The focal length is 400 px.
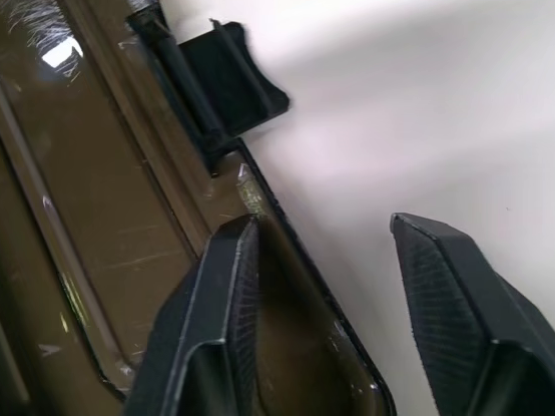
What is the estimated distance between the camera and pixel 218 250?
82 mm

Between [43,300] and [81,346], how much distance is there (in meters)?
0.01

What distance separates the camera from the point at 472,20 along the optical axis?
0.388ft

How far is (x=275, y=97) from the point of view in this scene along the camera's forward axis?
11.0 cm

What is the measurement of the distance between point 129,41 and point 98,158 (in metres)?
0.04

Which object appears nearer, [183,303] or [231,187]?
[183,303]

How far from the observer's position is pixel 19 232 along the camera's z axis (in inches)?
4.02

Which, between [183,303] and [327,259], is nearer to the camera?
[183,303]

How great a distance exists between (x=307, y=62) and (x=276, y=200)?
1.69 inches

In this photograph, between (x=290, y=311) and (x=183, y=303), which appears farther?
(x=290, y=311)

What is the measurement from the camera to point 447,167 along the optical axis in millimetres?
109

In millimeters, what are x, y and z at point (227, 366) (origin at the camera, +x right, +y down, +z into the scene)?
(-8, 25, 62)

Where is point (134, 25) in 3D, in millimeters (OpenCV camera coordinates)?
(-40, -51, 108)

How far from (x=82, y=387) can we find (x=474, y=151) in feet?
0.39

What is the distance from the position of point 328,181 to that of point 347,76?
32 mm

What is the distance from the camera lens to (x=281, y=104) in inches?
4.32

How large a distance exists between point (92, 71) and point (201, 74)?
0.03 meters

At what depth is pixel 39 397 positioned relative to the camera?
3.66 inches

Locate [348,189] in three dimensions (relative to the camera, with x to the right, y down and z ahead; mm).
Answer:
(19, -5, 107)

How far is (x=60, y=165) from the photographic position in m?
0.11

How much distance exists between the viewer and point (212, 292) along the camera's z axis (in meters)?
0.07
